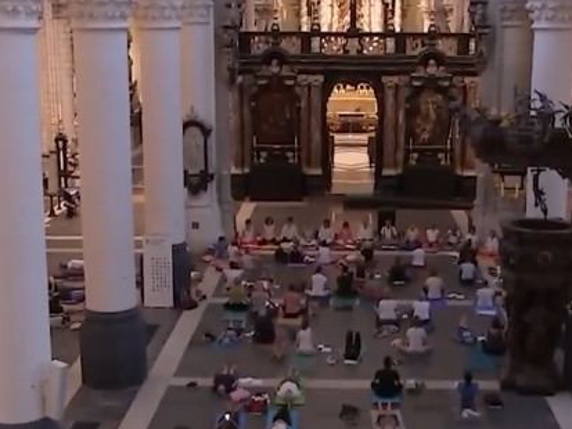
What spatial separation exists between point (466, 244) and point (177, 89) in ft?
22.7

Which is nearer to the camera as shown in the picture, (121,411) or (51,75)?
(121,411)

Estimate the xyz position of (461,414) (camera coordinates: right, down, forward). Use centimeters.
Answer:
(209, 238, 1185)

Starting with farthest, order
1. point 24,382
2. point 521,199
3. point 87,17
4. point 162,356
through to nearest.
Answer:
point 521,199
point 162,356
point 87,17
point 24,382

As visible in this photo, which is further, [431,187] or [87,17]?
[431,187]

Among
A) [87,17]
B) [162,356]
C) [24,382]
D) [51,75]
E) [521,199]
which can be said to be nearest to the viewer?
[24,382]

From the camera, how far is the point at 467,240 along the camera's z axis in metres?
20.6

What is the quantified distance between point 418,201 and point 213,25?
21.6 ft

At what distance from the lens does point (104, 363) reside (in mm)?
12544

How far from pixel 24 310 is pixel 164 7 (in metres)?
8.17

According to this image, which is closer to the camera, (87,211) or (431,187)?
(87,211)

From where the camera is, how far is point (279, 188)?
26325 millimetres

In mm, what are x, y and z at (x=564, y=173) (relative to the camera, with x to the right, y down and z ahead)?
(3258, -479, 11774)

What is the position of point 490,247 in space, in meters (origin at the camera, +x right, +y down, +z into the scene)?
(4.02, 0.64, 19.66)

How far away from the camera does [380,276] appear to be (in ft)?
60.8

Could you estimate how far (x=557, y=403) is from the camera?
12.2m

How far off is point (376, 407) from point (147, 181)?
6060 millimetres

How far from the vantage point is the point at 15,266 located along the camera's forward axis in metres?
8.41

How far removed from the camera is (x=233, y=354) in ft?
46.2

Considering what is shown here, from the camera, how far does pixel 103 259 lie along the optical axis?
12.2 metres

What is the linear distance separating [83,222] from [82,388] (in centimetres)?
221

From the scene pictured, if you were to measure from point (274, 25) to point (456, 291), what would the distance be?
11.5m

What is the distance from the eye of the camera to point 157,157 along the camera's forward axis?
15984 mm
